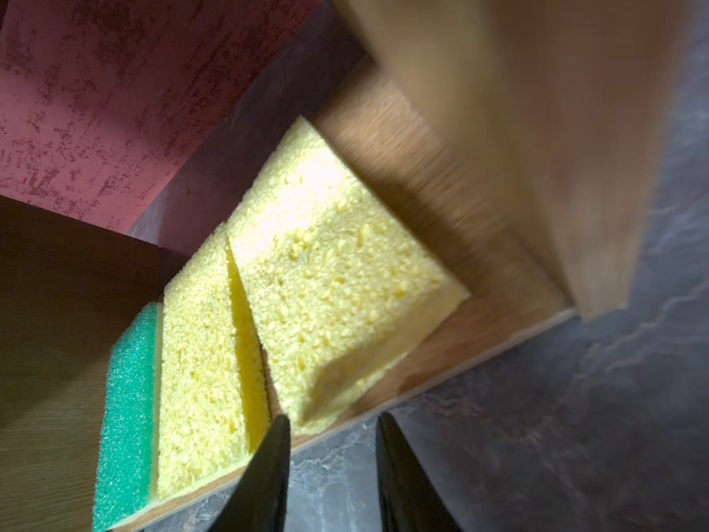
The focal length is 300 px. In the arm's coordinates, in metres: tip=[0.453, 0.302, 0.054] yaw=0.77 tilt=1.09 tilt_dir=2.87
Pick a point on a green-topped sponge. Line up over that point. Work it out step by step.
Green-topped sponge: at (128, 435)
Spot straight below the gripper: (392, 421)
Offset right in the image ≈ -0.160 m
Offset up in the image ≈ -0.012 m
Image right, in the arm's axes = (cos(yaw), sin(yaw)) = (cos(0.77), sin(0.77)) = (0.718, 0.696)
Image up, in the arm's axes = (-sin(yaw), cos(yaw)) = (-0.696, 0.718)
Move = offset right × image right + offset up × image up = -0.160 × (0.718, 0.696) + (-0.012) × (-0.696, 0.718) = (-0.107, -0.120) m
Target = tip + move = (0.453, 0.302) + (-0.107, -0.120) = (0.346, 0.182) m
Distance to move = √((-0.107)² + (-0.120)²) = 0.161 m
Already lined up (within 0.02 m)? 0.161 ≥ 0.02, so no
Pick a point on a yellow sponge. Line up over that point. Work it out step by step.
Yellow sponge: at (349, 291)
Spot straight below the gripper: (392, 421)
Offset right in the image ≈ 0.006 m, ignoring height (the point only appears left of the landing spot because of the viewpoint)
Offset up in the image ≈ 0.043 m
Image right, in the arm's axes = (cos(yaw), sin(yaw)) = (cos(0.77), sin(0.77)) = (0.718, 0.696)
Image up, in the arm's axes = (-sin(yaw), cos(yaw)) = (-0.696, 0.718)
Move = offset right × image right + offset up × image up = 0.006 × (0.718, 0.696) + 0.043 × (-0.696, 0.718) = (-0.026, 0.035) m
Target = tip + move = (0.453, 0.302) + (-0.026, 0.035) = (0.427, 0.337) m
Distance to move = √((-0.026)² + 0.035²) = 0.044 m
Already lined up (within 0.02 m)? 0.044 ≥ 0.02, so no
